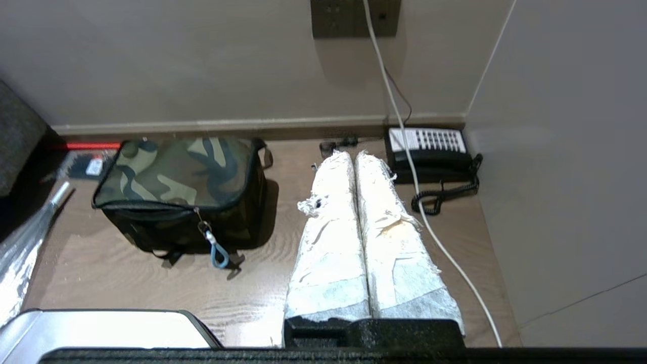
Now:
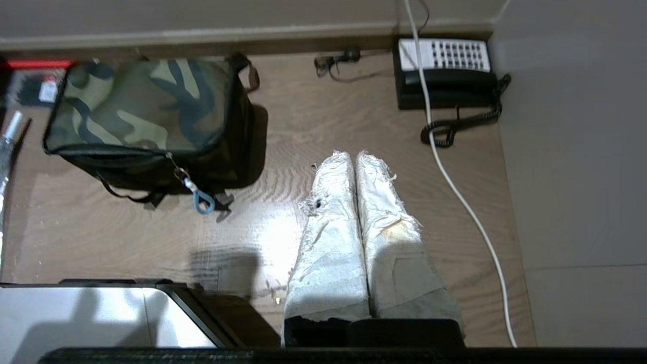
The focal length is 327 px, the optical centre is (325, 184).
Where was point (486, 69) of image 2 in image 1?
[462, 151]
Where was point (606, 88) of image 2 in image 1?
[547, 153]
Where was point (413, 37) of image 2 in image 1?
[400, 125]
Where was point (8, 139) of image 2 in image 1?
[53, 204]
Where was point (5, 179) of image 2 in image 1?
[41, 239]
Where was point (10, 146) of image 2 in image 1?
[53, 210]
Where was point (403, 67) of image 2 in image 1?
[393, 149]
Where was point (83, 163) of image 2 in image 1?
[120, 218]
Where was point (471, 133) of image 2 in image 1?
[456, 203]
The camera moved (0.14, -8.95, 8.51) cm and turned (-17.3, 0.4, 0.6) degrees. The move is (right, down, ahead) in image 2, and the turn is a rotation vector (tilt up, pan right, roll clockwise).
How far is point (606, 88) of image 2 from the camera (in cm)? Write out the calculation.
In image 1: (547, 153)
Lens distortion: small
Without the rotation = (547, 153) rotated by (17.3, -0.4, -0.6) degrees = (560, 45)
Parallax in x = 560 - 606 = -46 px
Pixels from centre = 560 - 325 = 235 px
Depth = (focal length * move right - pixels from centre * move ahead) / parallax = (327 * 0.14 - 235 * 8.51) / (-46) = (45.78 - 1999.85) / (-46) = -1954.07 / (-46) = 42.5 cm
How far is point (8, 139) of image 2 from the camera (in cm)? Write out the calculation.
In image 1: (53, 204)
Lens distortion: small
Without the rotation = (53, 204) rotated by (17.3, -0.4, -0.6) degrees = (42, 107)
Parallax in x = 42 - 8 = 34 px
Pixels from centre = 42 - 325 = -283 px
Depth = (focal length * move right - pixels from centre * move ahead) / parallax = (327 * 0.14 - (-283) * 8.51) / 34 = (45.78 - (-2408.33)) / 34 = 2454.11 / 34 = 72.2 cm
